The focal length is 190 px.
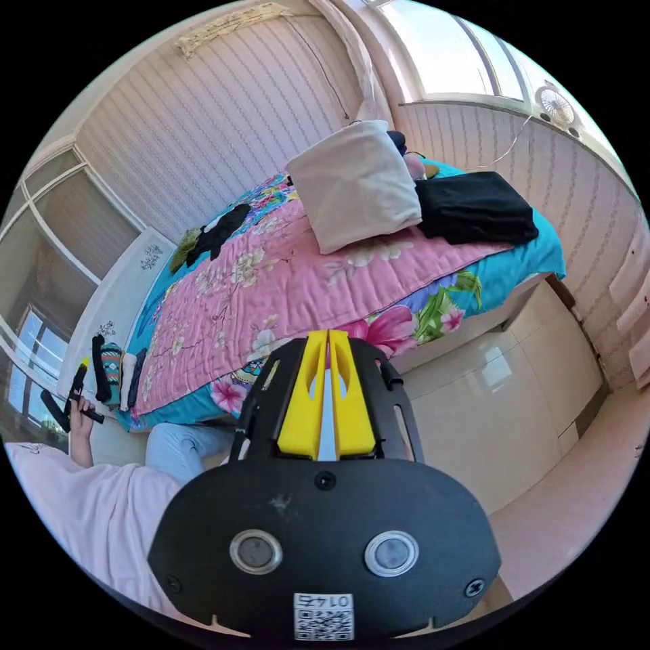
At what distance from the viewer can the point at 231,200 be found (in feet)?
5.292

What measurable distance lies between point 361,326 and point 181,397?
25.25 inches

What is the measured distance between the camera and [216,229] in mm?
1124

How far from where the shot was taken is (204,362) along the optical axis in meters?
0.527

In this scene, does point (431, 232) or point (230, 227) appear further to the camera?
point (230, 227)

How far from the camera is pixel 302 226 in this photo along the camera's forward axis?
2.179 feet

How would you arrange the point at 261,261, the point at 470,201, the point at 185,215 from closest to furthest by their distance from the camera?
the point at 470,201 < the point at 261,261 < the point at 185,215

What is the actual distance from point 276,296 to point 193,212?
82.73 inches

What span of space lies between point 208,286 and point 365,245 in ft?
2.368

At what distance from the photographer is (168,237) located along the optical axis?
163.6 cm

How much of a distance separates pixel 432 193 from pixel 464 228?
135 millimetres

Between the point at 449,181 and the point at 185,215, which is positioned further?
the point at 185,215

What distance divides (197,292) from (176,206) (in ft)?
5.506

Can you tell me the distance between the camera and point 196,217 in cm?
161.4

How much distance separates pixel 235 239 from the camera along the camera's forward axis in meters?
0.896

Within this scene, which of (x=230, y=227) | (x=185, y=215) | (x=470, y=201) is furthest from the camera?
(x=185, y=215)

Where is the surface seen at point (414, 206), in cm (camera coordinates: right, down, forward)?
(21.4, -30.4, 36.9)

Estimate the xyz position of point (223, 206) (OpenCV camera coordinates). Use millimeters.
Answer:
(-1120, -1385, 1637)

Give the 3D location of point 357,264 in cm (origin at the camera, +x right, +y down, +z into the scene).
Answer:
(7.9, -16.9, 45.1)

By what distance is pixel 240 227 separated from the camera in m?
1.017

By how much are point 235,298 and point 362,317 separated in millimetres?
453

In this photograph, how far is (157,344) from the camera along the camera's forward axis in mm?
759

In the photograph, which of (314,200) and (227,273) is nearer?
(314,200)
